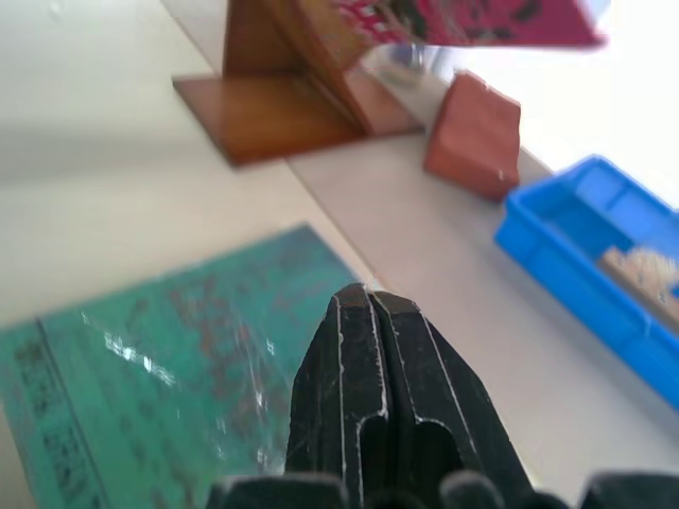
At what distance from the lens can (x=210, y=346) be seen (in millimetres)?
270

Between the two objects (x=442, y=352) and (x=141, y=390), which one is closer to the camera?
(x=442, y=352)

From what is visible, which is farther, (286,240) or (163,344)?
(286,240)

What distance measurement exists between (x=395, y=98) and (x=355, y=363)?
600mm

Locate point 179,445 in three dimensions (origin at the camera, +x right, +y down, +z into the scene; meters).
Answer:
(-0.084, 0.103, 0.226)

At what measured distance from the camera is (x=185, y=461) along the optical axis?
222mm

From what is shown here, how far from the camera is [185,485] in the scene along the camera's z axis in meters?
0.215

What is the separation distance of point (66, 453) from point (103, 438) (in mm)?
17

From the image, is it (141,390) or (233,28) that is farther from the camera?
(233,28)

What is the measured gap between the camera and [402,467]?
0.198 ft

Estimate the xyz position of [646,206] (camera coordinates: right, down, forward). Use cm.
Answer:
(40.4, -6.3, 54.1)

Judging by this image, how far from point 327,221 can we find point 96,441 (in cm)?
25.8

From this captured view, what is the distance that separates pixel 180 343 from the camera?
0.873 feet

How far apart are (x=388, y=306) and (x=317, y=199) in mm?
351

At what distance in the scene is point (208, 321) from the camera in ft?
0.926

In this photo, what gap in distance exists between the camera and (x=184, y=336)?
270 millimetres

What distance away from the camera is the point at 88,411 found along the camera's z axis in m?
0.225

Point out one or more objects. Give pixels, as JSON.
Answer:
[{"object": "red block", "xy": [473, 135]}]
